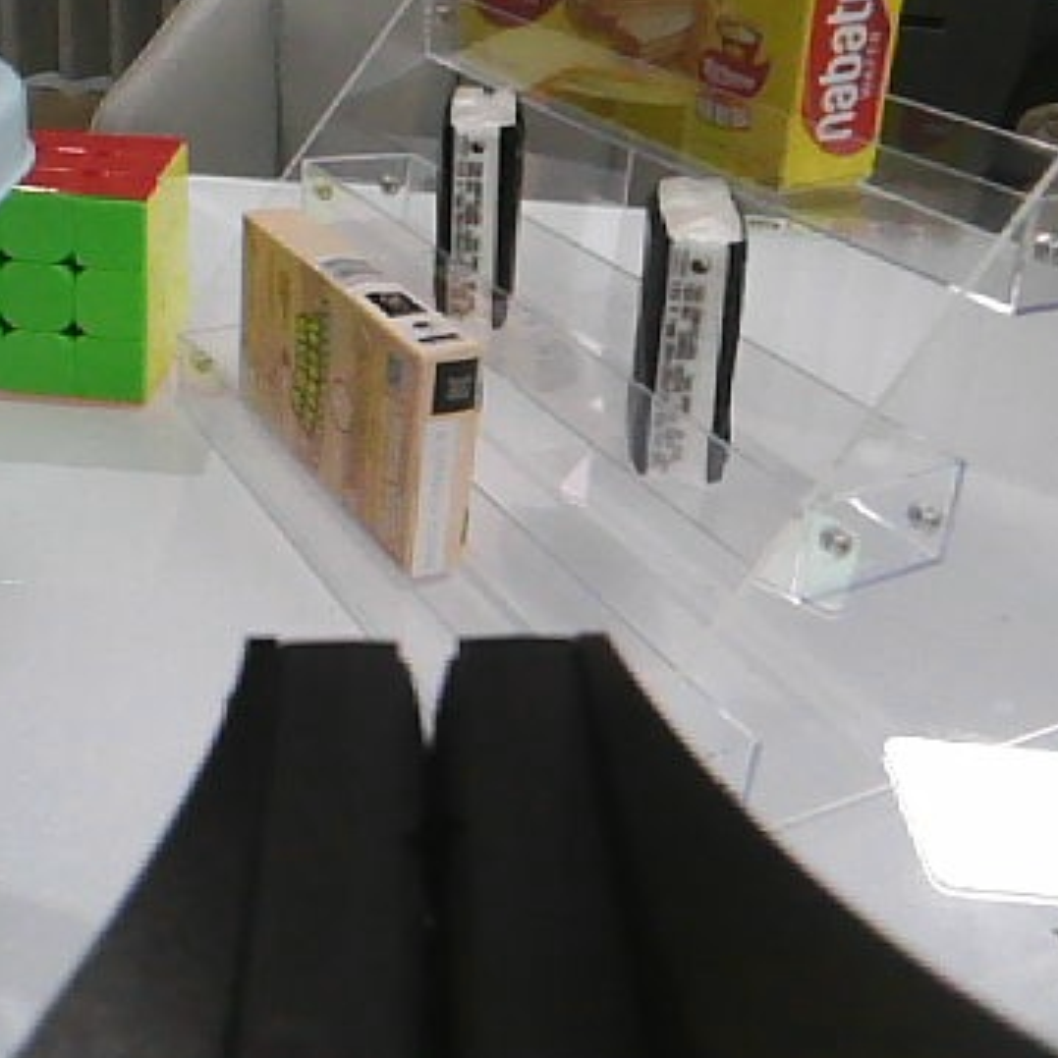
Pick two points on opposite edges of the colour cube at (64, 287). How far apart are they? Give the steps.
Actual span ≈ 11.4 cm
Edges: (64, 134), (64, 396)
Span in the image = 396 - 134 = 262 px
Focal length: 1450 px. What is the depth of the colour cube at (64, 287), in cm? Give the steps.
Depth = focal length * actual span / span in the image = 1450 * 11.4 / 262 = 63.1 cm
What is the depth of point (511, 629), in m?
0.47
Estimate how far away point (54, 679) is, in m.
0.44
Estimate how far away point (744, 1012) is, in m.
0.07
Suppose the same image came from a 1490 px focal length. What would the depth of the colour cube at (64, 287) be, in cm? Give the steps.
Depth = focal length * actual span / span in the image = 1490 * 11.4 / 262 = 64.8 cm
